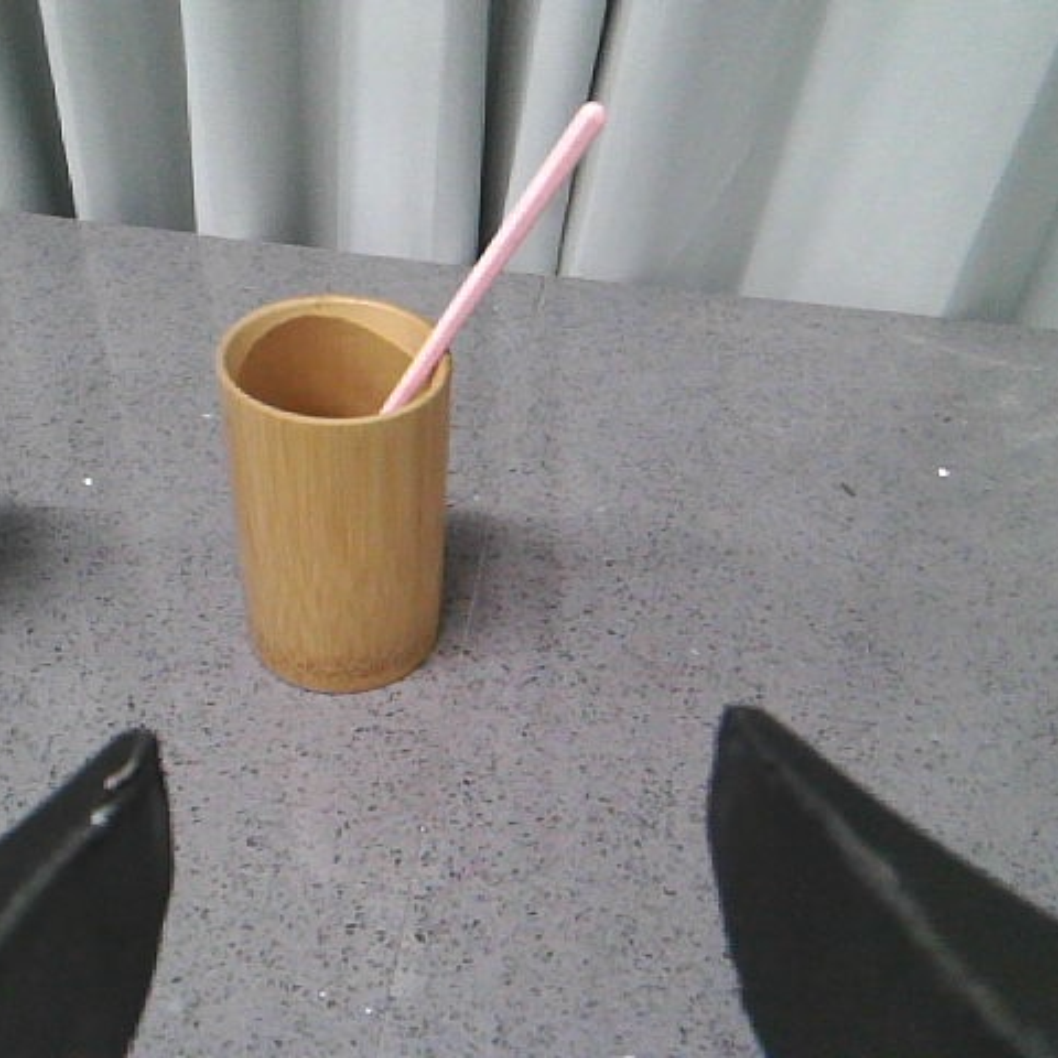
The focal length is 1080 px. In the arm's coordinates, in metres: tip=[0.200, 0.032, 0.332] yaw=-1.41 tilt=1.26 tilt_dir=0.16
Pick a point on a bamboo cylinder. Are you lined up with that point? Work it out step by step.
Bamboo cylinder: at (338, 483)
Where the gripper would land, going straight down: below the image
Gap right in the image ≈ -0.035 m
Gap up in the image ≈ 0.204 m
Image right, in the arm's axes = (cos(yaw), sin(yaw)) = (cos(-1.41), sin(-1.41)) = (0.160, -0.987)
Image up, in the arm's axes = (-sin(yaw), cos(yaw)) = (0.987, 0.160)
Move = gap right × image right + gap up × image up = -0.035 × (0.160, -0.987) + 0.204 × (0.987, 0.160) = (0.196, 0.067) m
Goal = tip + move = (0.200, 0.032) + (0.196, 0.067) = (0.396, 0.099) m
Distance to move = √(0.196² + 0.067²) = 0.207 m
Lined up (within 0.02 m)? 0.207 ≥ 0.02, so no
